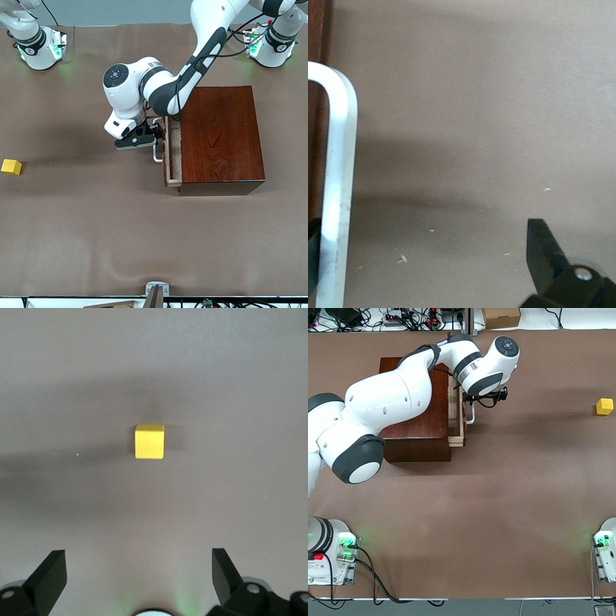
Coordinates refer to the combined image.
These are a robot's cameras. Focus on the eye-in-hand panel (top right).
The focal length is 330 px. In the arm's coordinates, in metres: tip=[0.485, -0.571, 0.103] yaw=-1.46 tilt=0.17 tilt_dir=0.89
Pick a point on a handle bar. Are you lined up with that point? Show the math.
Handle bar: at (337, 184)
Where the gripper would land: (454, 189)
Error right in the image ≈ -0.031 m
Error up in the image ≈ 0.032 m
Image right, in the arm's axes = (cos(yaw), sin(yaw)) = (cos(-1.46), sin(-1.46)) = (0.111, -0.994)
Image up, in the arm's axes = (-sin(yaw), cos(yaw)) = (0.994, 0.111)
Move = error right × image right + error up × image up = -0.031 × (0.111, -0.994) + 0.032 × (0.994, 0.111) = (0.028, 0.034) m
Target = tip + move = (0.485, -0.571) + (0.028, 0.034) = (0.513, -0.537) m
Distance to move = √(0.028² + 0.034²) = 0.044 m
Lined up (within 0.02 m)? 0.044 ≥ 0.02, so no
